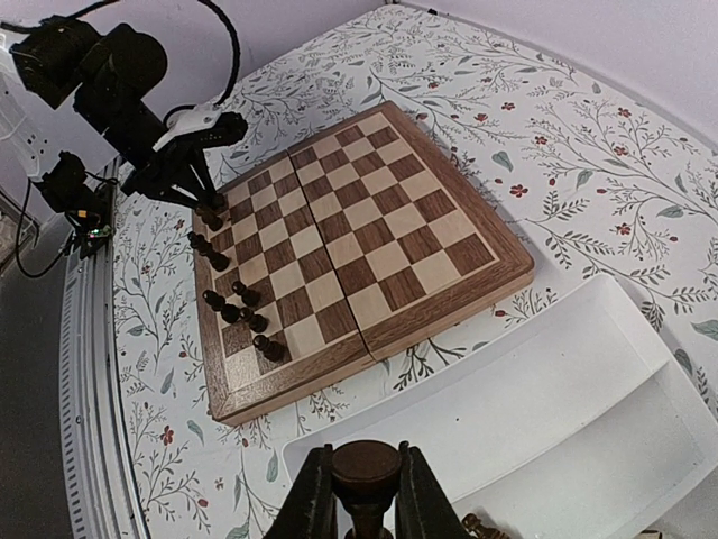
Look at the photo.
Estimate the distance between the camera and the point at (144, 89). 27.7 cm.
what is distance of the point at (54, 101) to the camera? 26.5 cm.
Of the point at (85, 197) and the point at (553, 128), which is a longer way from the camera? The point at (85, 197).
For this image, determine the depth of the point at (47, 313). 49.7 cm.
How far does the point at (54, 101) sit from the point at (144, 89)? 10.7 cm.
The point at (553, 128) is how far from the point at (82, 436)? 65.0 cm.
